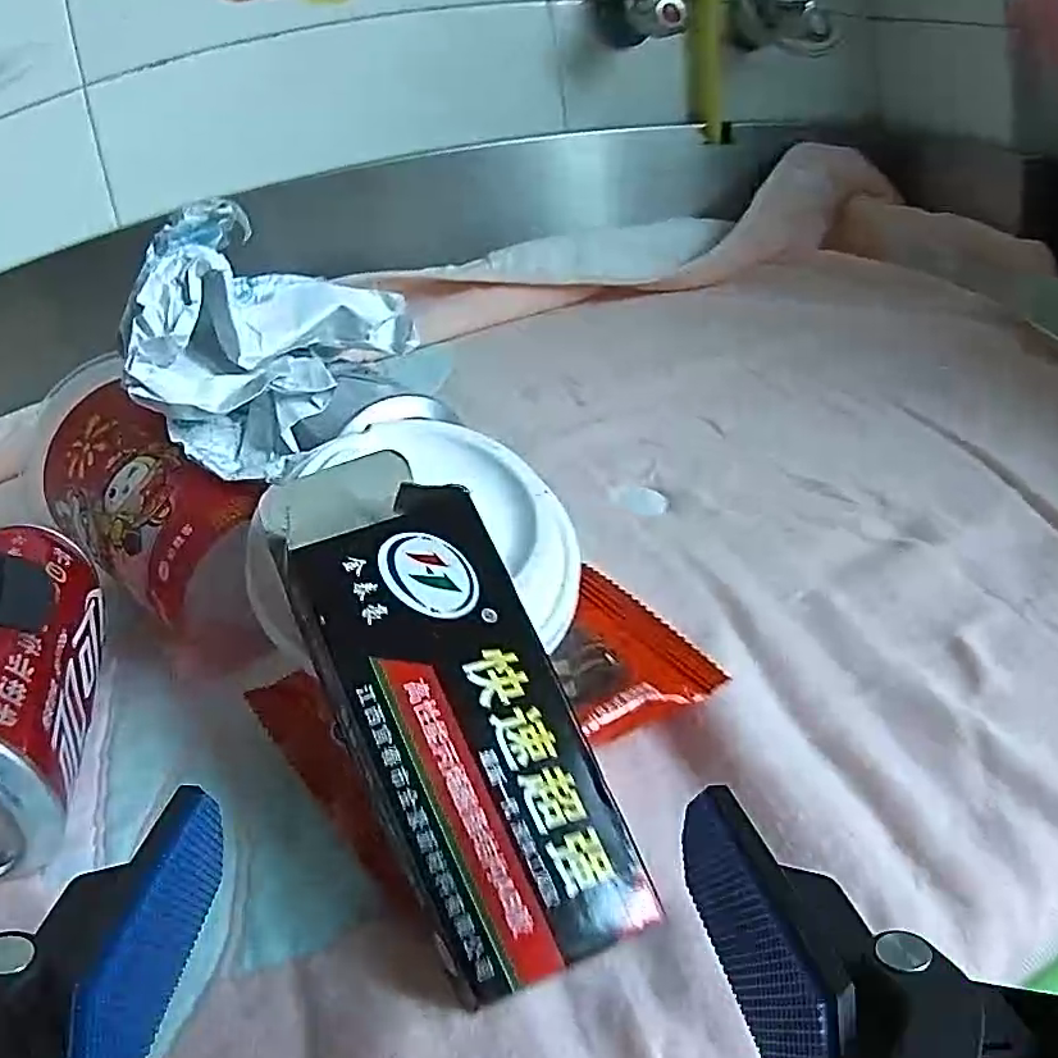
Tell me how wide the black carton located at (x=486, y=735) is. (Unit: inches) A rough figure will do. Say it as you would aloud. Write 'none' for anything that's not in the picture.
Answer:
Two inches
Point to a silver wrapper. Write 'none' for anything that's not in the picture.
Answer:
(x=245, y=352)
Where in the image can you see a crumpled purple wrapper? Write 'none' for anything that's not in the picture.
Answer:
none
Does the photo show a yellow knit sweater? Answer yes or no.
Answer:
No
